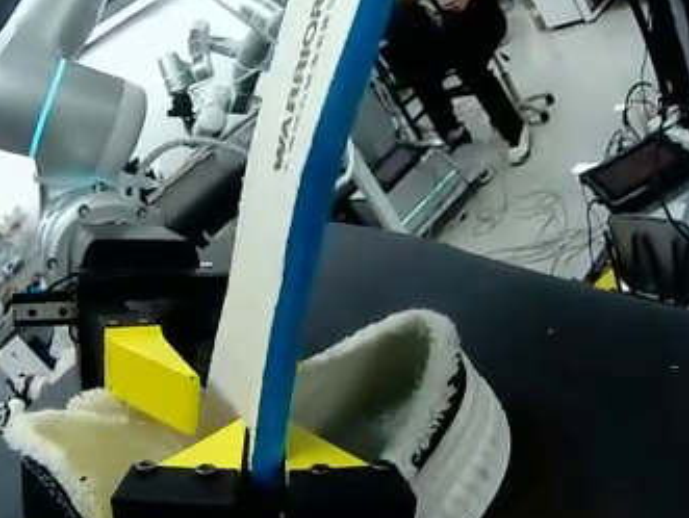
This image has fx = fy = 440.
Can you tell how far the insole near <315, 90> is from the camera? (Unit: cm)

10.0

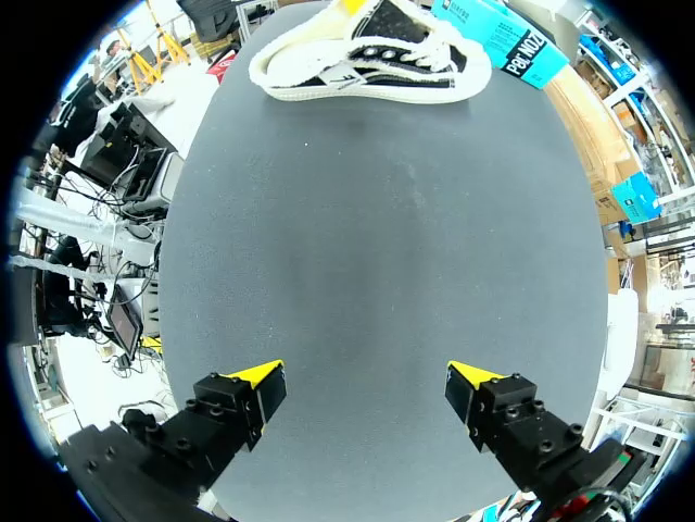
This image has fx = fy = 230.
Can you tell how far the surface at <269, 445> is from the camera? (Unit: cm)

17.5

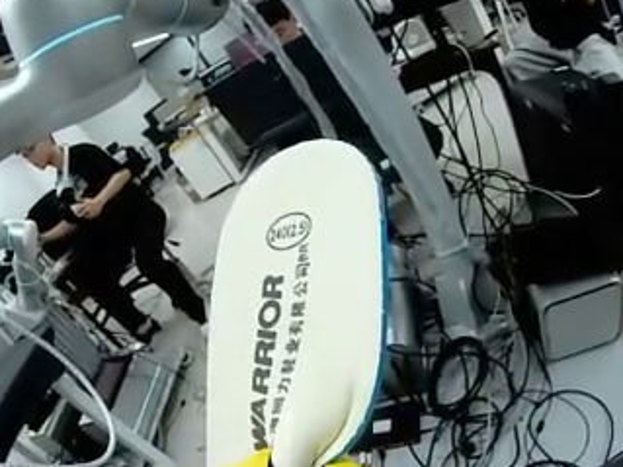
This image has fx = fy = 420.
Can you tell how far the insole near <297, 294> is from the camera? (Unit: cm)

14.3

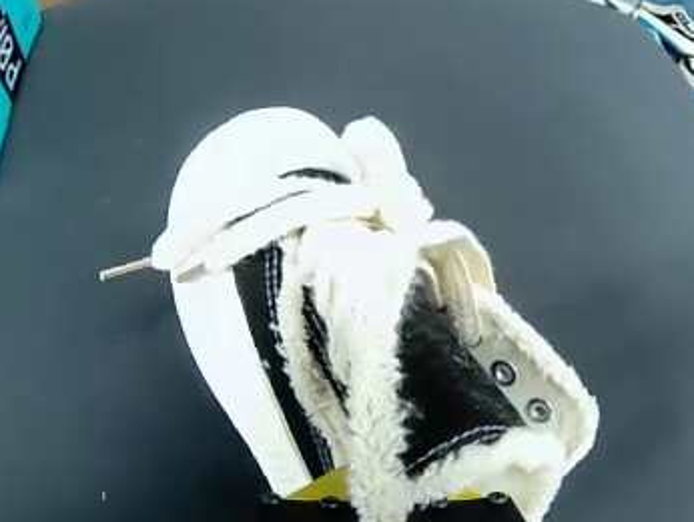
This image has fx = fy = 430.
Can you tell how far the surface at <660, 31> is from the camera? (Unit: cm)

84.2

